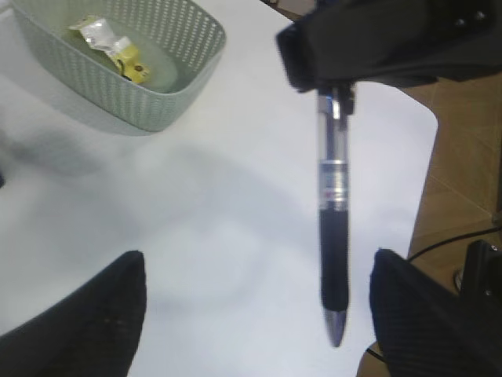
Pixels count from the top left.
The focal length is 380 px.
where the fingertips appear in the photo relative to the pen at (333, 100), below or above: below
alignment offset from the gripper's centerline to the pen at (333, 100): right 26 mm and up 49 mm
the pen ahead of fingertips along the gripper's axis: 33 mm
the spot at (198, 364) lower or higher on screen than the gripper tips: lower
